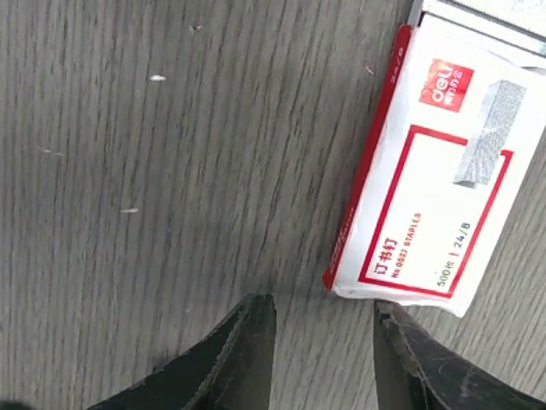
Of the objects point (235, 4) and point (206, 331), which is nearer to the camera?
point (235, 4)

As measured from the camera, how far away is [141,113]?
13.5cm

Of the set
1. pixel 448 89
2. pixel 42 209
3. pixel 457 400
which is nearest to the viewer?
pixel 457 400

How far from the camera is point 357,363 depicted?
0.16 meters

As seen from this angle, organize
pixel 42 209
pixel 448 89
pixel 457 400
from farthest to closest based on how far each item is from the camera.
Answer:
pixel 42 209 → pixel 448 89 → pixel 457 400

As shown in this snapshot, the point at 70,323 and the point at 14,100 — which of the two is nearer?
the point at 14,100

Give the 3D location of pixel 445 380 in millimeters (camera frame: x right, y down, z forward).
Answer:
(28, 28, 84)

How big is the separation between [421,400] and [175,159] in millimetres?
87

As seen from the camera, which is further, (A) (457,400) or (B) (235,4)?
(B) (235,4)

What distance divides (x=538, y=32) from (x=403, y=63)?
31 millimetres

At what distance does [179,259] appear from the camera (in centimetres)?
15.0

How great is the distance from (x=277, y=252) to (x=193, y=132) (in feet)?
0.13

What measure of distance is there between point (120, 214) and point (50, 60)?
3.9 cm

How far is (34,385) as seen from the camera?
0.540 feet

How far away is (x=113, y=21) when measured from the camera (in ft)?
0.42

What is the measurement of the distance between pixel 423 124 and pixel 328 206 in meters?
0.03

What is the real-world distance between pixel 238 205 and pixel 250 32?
0.04 m

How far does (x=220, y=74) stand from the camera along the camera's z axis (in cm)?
13.2

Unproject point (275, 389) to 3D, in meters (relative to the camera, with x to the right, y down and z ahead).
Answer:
(0.001, 0.057, 0.167)

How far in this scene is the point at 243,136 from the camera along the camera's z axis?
5.41 inches

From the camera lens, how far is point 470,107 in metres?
0.12

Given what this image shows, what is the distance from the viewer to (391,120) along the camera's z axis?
4.90 inches

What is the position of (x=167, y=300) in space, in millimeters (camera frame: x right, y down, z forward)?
(-29, 27, 154)
